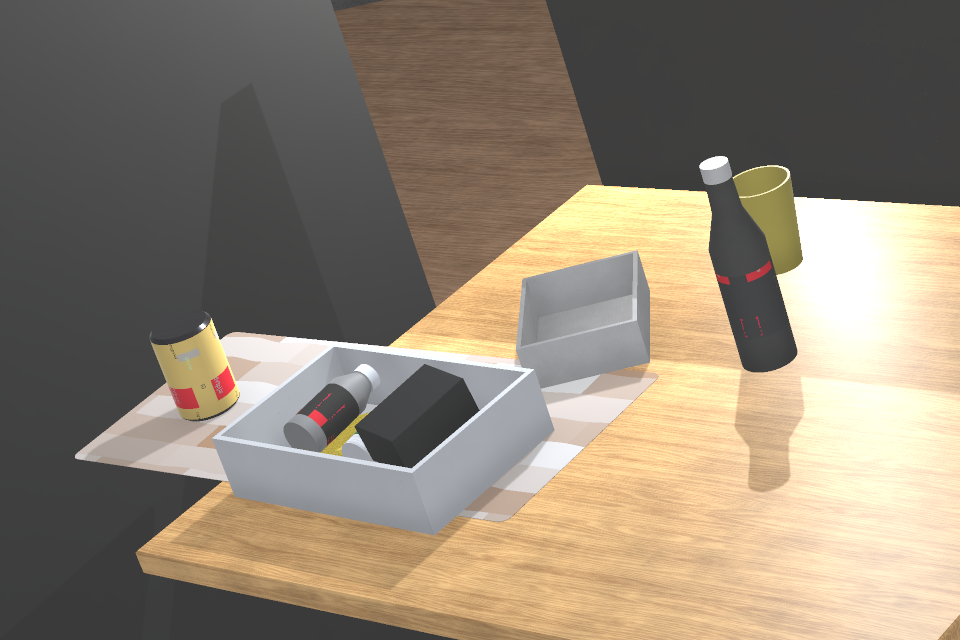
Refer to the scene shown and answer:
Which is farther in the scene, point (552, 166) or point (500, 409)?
point (552, 166)

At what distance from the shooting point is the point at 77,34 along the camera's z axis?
3.270 meters

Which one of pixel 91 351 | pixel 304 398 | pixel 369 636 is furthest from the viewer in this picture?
pixel 369 636

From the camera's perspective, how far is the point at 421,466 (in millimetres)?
2746

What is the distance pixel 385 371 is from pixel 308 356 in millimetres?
237

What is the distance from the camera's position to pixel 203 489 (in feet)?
11.405

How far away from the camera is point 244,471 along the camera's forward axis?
115.50 inches

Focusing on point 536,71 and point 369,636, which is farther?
point 536,71

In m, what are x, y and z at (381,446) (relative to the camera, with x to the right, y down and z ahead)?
(-0.100, 0.129, 2.807)

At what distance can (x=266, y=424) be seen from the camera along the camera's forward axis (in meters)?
2.988

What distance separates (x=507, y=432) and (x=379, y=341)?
0.875 m

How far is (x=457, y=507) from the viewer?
2790 millimetres

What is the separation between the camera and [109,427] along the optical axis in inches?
126.84

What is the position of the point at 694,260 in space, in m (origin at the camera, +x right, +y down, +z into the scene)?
(0.245, -0.068, 3.150)

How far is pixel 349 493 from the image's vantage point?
2828mm

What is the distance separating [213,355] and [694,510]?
2.337 ft

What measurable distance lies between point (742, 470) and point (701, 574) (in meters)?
0.178
